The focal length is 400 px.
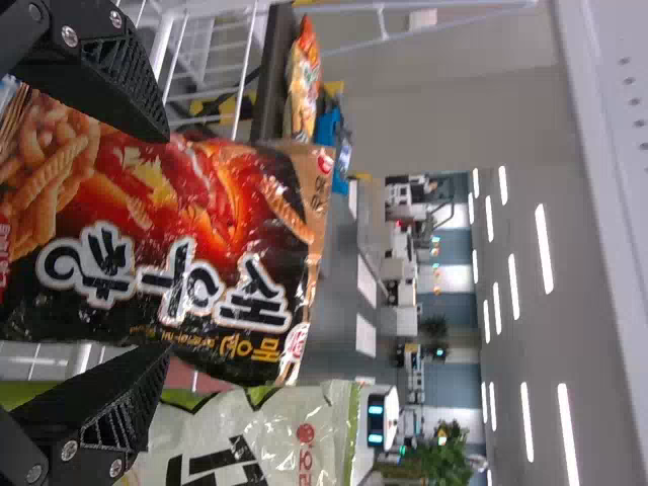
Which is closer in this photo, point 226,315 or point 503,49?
point 226,315

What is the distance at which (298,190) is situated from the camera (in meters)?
0.255

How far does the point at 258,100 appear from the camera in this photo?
44.45 inches

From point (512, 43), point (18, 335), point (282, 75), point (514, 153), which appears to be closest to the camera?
point (18, 335)

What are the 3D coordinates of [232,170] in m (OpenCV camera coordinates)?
(-0.057, -0.042, 0.238)

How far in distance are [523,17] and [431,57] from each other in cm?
38.7

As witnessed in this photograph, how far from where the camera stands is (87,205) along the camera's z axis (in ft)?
0.689

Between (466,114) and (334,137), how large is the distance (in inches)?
27.12

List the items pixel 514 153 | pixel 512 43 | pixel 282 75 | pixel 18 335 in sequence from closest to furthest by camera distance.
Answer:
pixel 18 335 < pixel 282 75 < pixel 512 43 < pixel 514 153

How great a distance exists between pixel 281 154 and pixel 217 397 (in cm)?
15.2

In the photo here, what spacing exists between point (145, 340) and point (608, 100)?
310mm

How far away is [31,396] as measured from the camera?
0.205m

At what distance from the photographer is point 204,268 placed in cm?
22.1

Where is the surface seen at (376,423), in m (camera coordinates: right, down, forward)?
(0.438, 1.692, 3.661)

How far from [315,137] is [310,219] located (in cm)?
135.8

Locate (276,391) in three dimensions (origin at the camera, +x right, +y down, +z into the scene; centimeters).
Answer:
(-2.9, 8.5, 22.4)

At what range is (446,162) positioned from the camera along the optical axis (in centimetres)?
218.6

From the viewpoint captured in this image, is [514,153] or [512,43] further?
[514,153]

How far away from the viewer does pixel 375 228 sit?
6344 mm

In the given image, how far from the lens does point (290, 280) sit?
242 millimetres

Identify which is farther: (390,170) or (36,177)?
(390,170)

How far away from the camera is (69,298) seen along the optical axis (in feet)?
0.653

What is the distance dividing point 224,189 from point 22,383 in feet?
0.489
